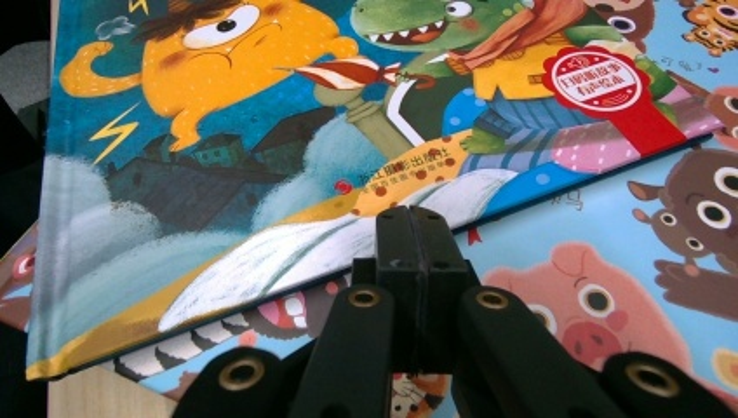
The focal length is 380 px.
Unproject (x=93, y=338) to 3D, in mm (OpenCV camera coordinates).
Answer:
(-63, 30, 87)

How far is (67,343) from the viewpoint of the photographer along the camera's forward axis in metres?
0.086

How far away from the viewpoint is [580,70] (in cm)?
13.0

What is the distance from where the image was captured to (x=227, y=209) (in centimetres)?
10.2

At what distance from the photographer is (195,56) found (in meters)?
0.148

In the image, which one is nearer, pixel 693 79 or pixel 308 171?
pixel 308 171

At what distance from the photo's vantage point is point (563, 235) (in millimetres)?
115

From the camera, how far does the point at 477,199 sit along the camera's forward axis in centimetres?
10.3

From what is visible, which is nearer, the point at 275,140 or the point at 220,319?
the point at 220,319

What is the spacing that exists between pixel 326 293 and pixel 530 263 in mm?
61

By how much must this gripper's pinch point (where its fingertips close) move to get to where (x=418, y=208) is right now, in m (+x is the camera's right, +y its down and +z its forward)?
(0.003, -0.007, -0.020)

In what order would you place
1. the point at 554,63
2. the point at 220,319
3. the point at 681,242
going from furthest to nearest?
the point at 554,63 > the point at 681,242 > the point at 220,319

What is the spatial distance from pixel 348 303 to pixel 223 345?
0.143 feet

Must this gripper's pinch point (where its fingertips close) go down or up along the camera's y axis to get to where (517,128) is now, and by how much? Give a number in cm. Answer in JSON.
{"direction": "up", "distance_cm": 3.1}

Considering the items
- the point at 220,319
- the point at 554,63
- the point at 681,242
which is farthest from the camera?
the point at 554,63

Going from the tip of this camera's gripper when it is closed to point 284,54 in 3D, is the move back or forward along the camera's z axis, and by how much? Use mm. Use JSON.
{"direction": "forward", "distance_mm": 33}

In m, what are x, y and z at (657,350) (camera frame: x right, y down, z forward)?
(0.075, 0.037, 0.098)

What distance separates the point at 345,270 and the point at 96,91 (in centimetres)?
12.0

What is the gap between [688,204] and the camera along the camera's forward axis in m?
0.118

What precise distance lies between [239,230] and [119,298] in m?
0.032

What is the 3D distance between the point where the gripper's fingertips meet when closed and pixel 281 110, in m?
0.056

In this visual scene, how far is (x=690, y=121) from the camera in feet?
0.418

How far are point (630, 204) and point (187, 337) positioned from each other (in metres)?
0.134

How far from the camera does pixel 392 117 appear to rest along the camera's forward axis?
0.393ft

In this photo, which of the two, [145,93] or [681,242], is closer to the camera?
[681,242]

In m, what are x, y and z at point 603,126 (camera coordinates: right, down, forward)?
(0.072, -0.025, 0.116)

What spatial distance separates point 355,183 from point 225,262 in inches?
1.55
